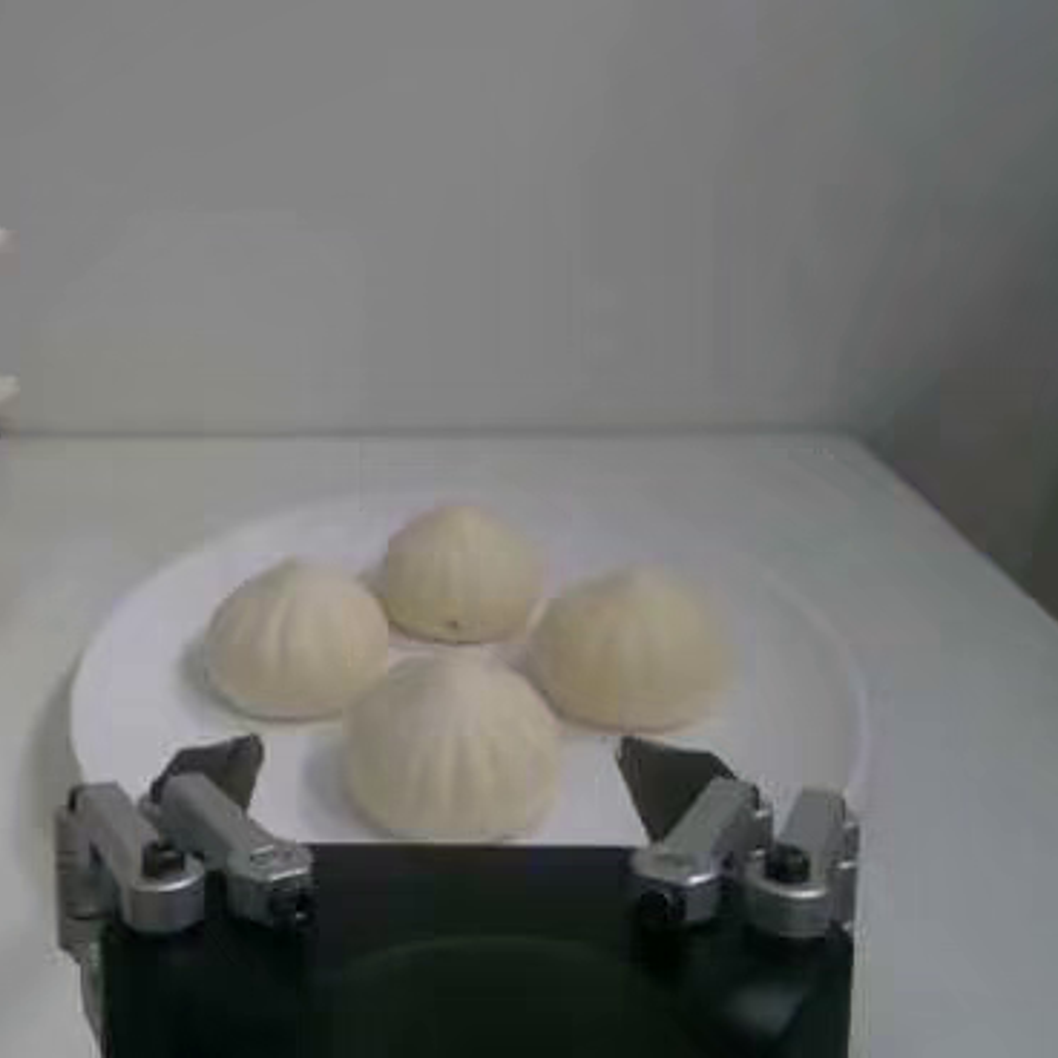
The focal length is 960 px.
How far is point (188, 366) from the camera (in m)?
0.68
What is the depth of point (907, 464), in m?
0.72
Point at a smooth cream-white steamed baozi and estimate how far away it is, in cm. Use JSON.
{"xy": [294, 639], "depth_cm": 38.0}
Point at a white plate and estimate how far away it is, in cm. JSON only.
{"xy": [786, 725], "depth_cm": 39.1}
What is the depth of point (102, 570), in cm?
51.4
